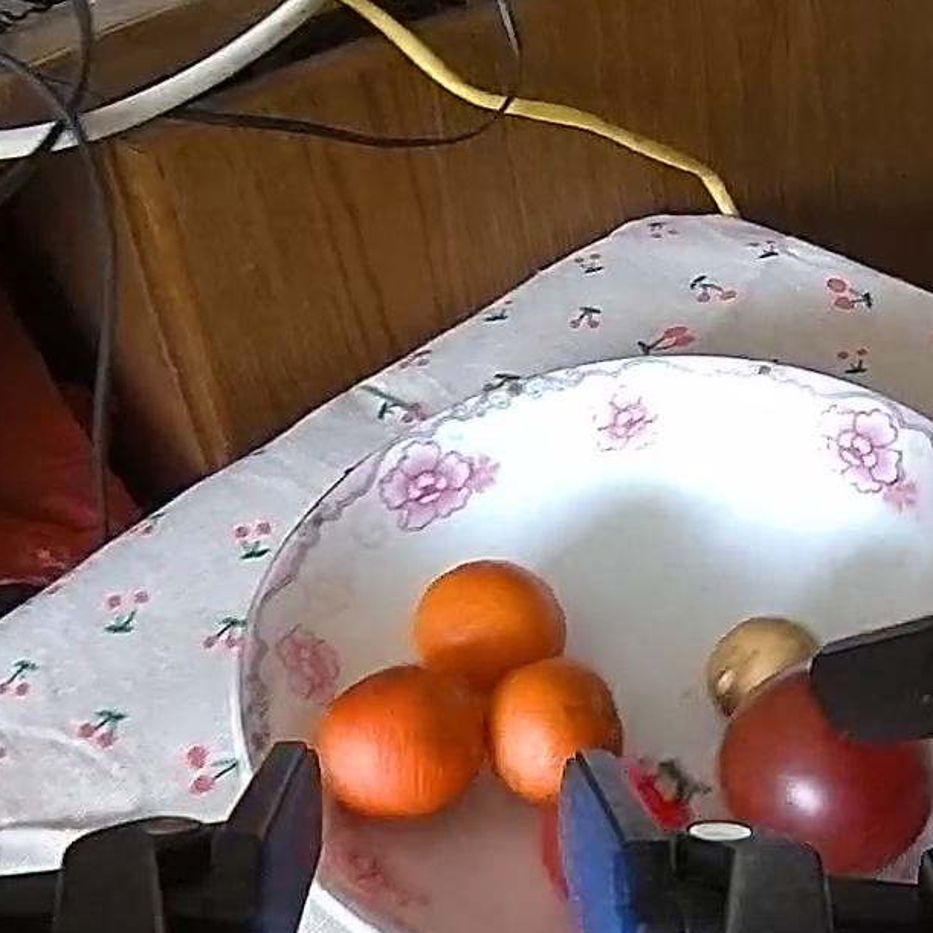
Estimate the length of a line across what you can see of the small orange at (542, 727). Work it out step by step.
Real size ≈ 2.8 cm
Endpoints: (493, 766), (603, 681)
Size in pixels = sqrt((603 - 493)^2 + (766 - 681)^2) = 139 px
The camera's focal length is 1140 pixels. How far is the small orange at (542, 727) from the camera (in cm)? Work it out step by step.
Depth = focal length * real size / size in pixels = 1140 * 2.8 / 139 = 23.0 cm
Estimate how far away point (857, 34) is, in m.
0.437
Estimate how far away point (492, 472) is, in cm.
30.4
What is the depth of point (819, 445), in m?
0.285
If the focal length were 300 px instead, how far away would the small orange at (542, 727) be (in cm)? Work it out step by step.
Depth = focal length * real size / size in pixels = 300 * 2.8 / 139 = 6.0 cm
